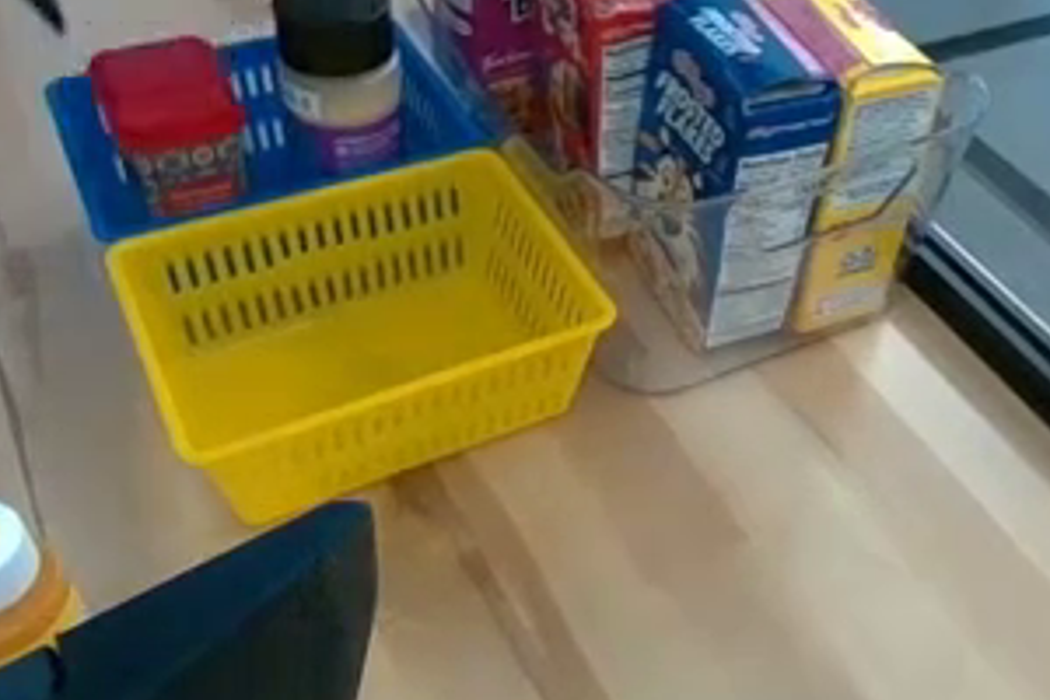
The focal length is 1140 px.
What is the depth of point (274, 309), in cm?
45.2
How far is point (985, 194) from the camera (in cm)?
203.1
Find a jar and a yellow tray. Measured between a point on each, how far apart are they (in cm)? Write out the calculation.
Jar: at (334, 5), depth ≈ 42.4 cm
Yellow tray: at (372, 316), depth ≈ 46.8 cm
Offset in the image plane ≈ 11.4 cm
Depth offset = 46.8 - 42.4 = 4.4 cm
Distance = √(offset in the image plane² + depth offset²) = √(11.4² + 4.4²) = 12.2 cm
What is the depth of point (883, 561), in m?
0.41
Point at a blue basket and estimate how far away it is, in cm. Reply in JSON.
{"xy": [442, 127], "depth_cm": 49.0}
